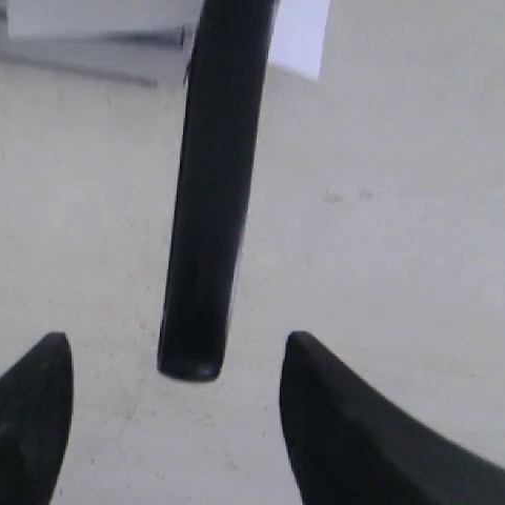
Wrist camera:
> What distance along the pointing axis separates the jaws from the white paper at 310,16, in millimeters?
94 mm
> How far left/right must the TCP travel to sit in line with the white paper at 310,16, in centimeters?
Right: 4.7 cm
